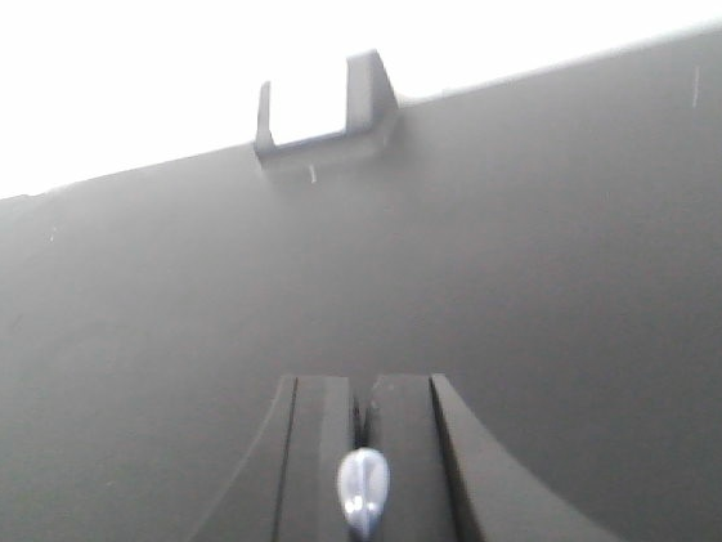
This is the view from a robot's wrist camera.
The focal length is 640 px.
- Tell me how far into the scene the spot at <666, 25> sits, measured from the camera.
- about 22.7 in
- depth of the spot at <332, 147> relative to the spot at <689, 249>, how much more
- about 10.7 in
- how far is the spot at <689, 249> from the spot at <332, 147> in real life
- about 14.5 in
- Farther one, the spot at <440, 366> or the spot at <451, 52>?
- the spot at <451, 52>
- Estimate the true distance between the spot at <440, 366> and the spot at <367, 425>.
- about 10.7 in
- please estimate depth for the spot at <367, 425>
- about 4.0 in
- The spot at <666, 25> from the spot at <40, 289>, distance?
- about 25.6 in
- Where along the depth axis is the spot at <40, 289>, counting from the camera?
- about 25.3 in
